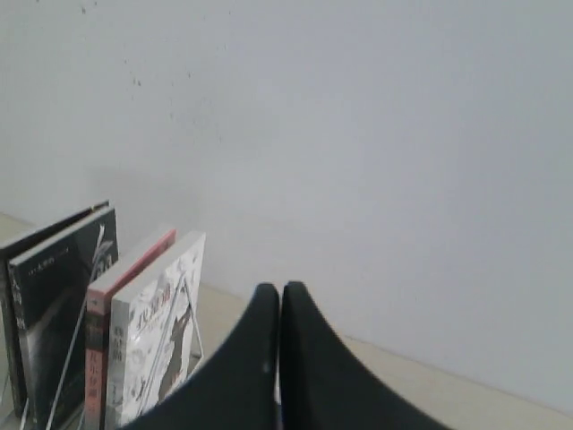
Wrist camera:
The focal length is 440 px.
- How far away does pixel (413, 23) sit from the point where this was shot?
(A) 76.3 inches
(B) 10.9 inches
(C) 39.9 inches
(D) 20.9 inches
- (D) 20.9 inches
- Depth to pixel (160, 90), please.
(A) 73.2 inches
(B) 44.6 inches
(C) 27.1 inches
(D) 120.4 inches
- (C) 27.1 inches
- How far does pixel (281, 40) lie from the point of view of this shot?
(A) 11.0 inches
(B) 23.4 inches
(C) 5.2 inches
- (B) 23.4 inches
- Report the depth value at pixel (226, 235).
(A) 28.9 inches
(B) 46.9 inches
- (A) 28.9 inches
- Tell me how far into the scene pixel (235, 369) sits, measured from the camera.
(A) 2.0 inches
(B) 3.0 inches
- (B) 3.0 inches
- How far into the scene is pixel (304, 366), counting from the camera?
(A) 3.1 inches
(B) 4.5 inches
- (A) 3.1 inches
